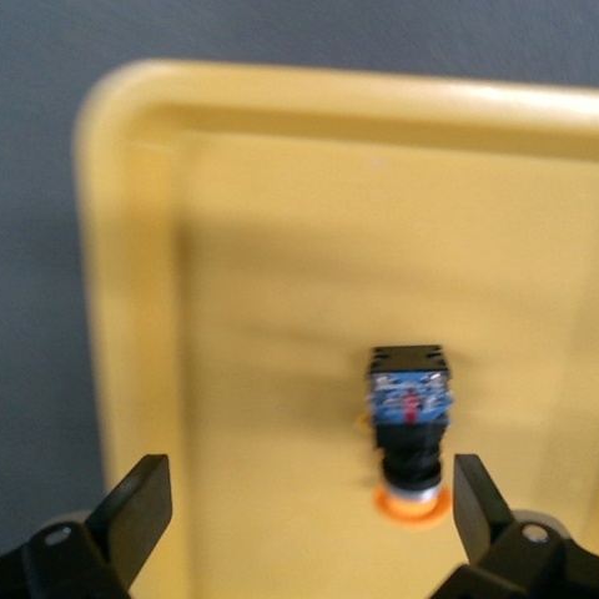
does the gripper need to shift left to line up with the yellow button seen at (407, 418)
no

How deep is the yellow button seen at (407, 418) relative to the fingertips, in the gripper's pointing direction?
4.3 cm

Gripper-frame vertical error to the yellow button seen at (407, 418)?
up by 0.4 cm

